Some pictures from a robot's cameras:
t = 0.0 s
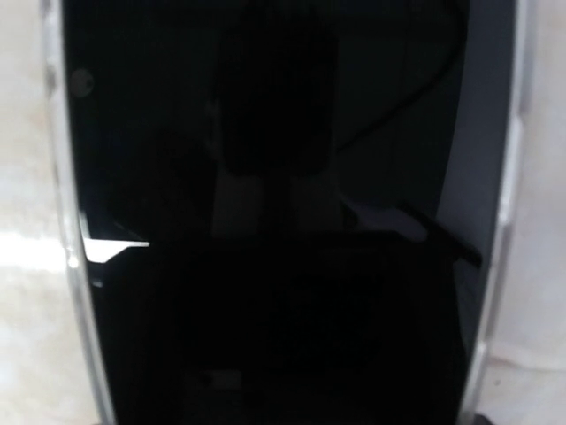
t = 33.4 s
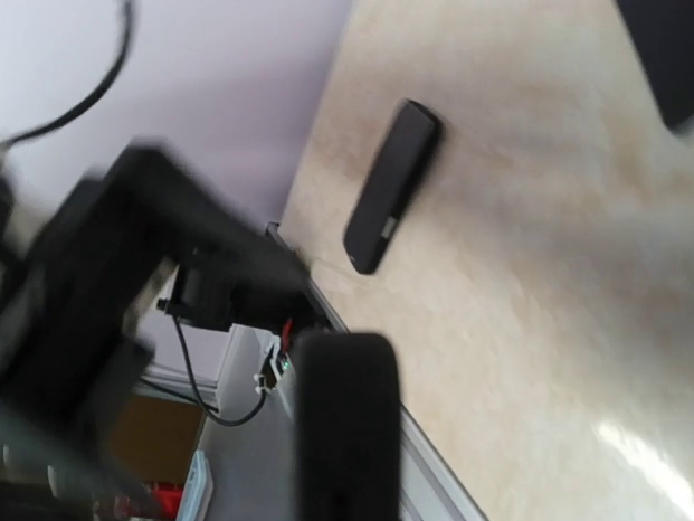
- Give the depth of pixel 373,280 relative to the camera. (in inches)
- 19.6 inches
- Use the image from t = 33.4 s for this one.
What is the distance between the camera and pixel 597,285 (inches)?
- 10.8 inches
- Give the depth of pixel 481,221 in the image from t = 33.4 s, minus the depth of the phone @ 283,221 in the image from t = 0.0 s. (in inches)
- 11.8 inches
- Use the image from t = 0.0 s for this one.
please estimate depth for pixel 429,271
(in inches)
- 3.1 inches
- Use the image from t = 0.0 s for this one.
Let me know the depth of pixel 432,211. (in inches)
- 3.0 inches
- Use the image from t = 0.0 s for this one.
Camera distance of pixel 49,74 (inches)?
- 2.8 inches
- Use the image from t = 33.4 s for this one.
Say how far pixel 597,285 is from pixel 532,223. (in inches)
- 2.6 inches
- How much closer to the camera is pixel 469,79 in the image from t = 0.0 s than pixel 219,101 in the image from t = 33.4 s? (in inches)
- 27.1 inches
